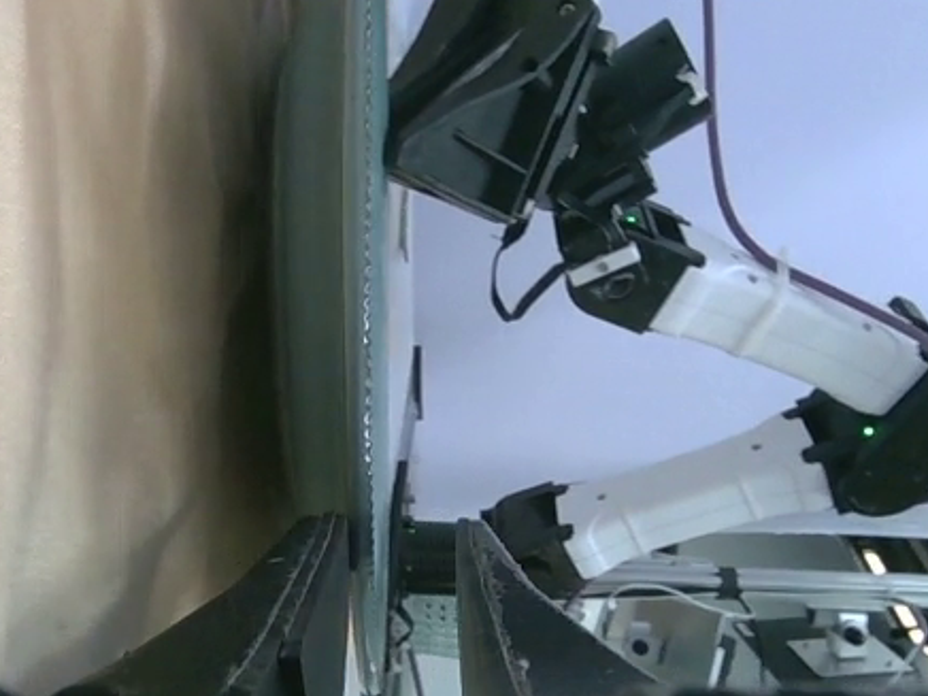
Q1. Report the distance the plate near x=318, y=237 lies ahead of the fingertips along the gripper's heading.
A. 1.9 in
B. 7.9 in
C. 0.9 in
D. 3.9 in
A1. A

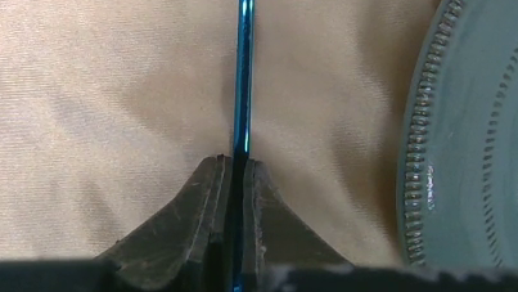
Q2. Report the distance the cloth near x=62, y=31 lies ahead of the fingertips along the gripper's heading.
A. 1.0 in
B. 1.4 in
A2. A

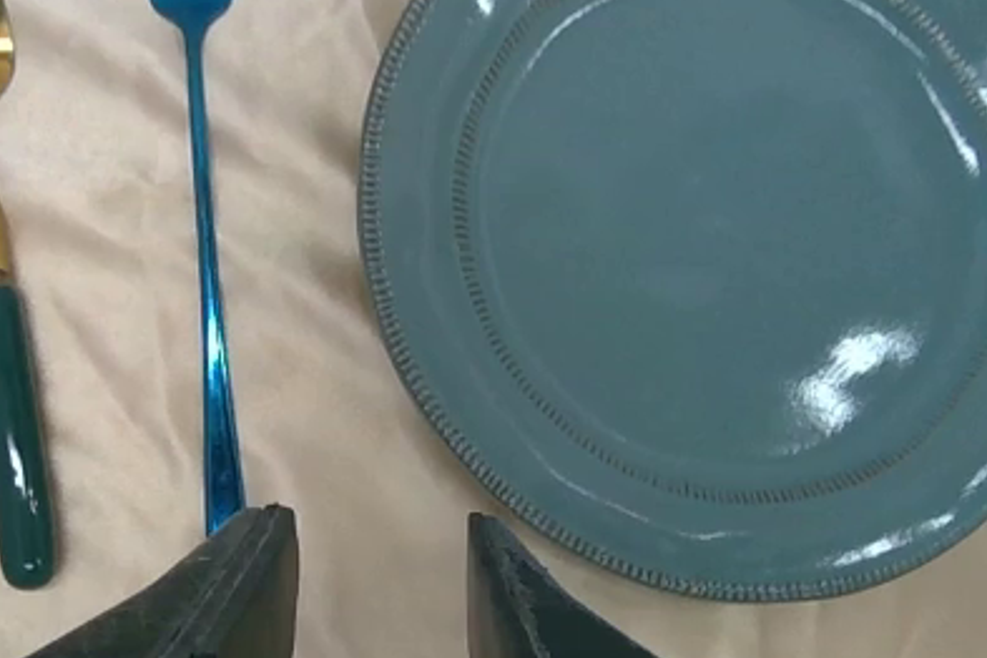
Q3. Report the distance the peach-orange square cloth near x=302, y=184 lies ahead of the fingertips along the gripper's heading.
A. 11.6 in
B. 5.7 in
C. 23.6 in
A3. B

